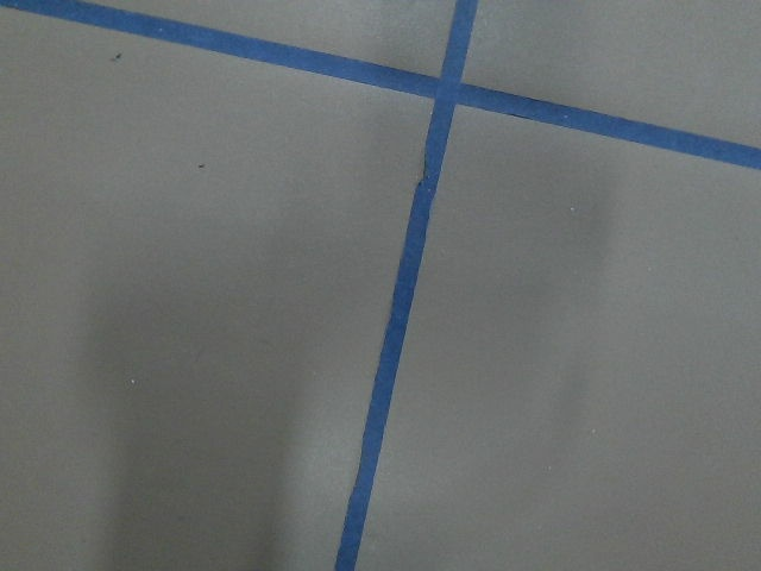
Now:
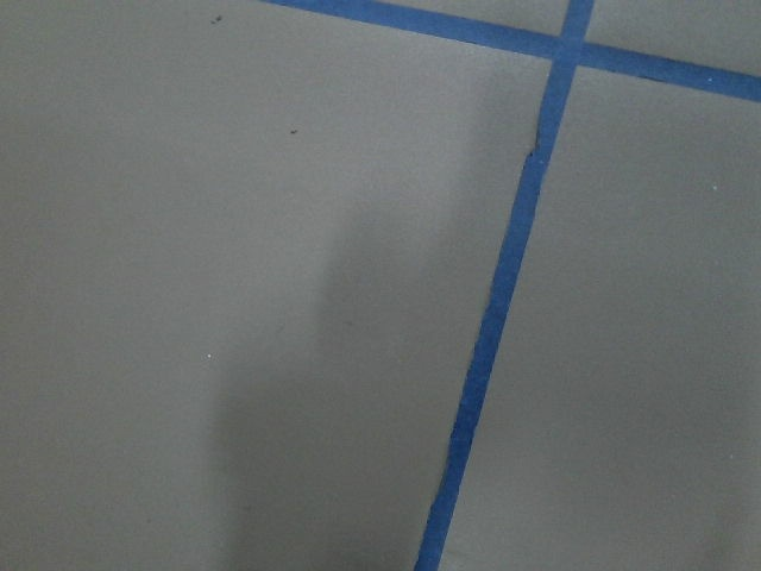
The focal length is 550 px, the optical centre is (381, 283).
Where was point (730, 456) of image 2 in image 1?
[593, 430]
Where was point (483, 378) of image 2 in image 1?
[389, 382]
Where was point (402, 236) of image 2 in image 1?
[310, 260]
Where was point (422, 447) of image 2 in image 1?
[339, 447]
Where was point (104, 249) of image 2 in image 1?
[14, 284]
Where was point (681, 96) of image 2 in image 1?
[543, 131]
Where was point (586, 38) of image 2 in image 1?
[463, 80]
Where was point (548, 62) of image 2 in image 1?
[431, 101]
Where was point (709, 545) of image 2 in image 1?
[580, 504]
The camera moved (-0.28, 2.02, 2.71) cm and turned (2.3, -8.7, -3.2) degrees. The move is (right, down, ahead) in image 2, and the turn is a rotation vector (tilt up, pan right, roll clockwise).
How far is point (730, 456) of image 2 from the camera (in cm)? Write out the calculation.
Match in image 1: (593, 430)
Lens distortion: small
With the camera's turn undone = (593, 430) rotated by (-2.3, 8.7, 3.2) degrees = (689, 481)
Shift in x = 689 - 730 = -41 px
Pixels from centre = 689 - 381 = 308 px
Depth = (focal length · move right - pixels from centre · move ahead) / shift = (550 · (-0.28) - 308 · 2.71) / (-41) = (-154 - 834.68) / (-41) = -988.68 / (-41) = 24.1 cm
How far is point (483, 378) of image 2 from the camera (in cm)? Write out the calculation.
Match in image 1: (389, 382)
Lens distortion: small
With the camera's turn undone = (389, 382) rotated by (-2.3, 8.7, 3.2) degrees = (467, 409)
Shift in y = 409 - 378 = 31 px
Pixels from centre = 409 - 283 = 126 px
Depth = (focal length · move down - pixels from centre · move ahead) / shift = (550 · 2.02 - 126 · 2.71) / 31 = (1111 - 341.46) / 31 = 769.54 / 31 = 24.8 cm
